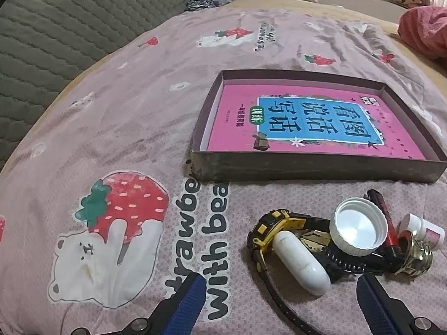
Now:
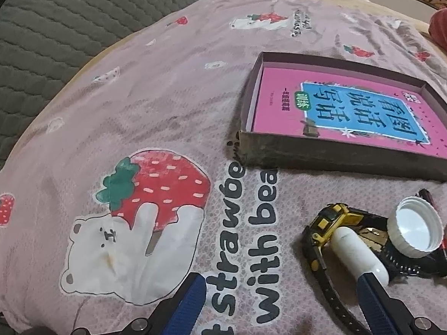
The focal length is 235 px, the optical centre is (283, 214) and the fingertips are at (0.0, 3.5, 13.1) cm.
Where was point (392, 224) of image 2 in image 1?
[332, 225]
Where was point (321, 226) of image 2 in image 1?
[260, 231]
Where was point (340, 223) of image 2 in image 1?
[281, 228]
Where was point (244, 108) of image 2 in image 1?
[198, 129]
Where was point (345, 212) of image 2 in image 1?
[286, 217]
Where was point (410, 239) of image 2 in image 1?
[350, 238]
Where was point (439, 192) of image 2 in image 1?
[391, 191]
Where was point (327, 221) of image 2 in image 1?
[265, 226]
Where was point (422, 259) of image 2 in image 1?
[368, 257]
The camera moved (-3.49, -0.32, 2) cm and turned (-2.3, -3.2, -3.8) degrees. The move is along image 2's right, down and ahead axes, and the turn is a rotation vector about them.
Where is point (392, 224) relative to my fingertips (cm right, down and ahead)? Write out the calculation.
Same point in image 1: (332, 225)
Lens distortion: too large to triangulate
Depth by eye ≈ 17.1 cm
Right of the camera ≈ 8.6 cm
Down from the camera ≈ 0.8 cm
Offset = (right, down, depth) - fingertips = (8.6, 0.8, 17.1) - (0.0, 3.5, 13.1) = (8.6, -2.7, 4.0) cm
Is that point where the fingertips would close? no
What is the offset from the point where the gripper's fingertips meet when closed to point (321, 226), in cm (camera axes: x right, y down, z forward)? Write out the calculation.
Same point in image 1: (260, 231)
Lens distortion: small
With the camera's turn undone = (260, 231) rotated by (2.3, 3.2, 3.8) degrees = (272, 220)
Shift in x = 272 - 321 = -49 px
Pixels from centre = 272 - 283 = -11 px
Depth = (focal length * move right - pixels from centre * move ahead) / shift = (235 * (-3.49) - (-11) * 2) / (-49) = (-820.15 - (-22)) / (-49) = -798.15 / (-49) = 16.3 cm
Right of the camera = (x - centre x) * depth / focal length = (321 - 283) * 16.3 / 235 = 2.6 cm
Down from the camera = (y - centre y) * depth / focal length = (226 - 214) * 16.3 / 235 = 0.8 cm
Offset = (right, down, depth) - fingertips = (2.6, 0.8, 16.3) - (0.0, 3.5, 13.1) = (2.6, -2.7, 3.2) cm
Is that point where the fingertips would close? no
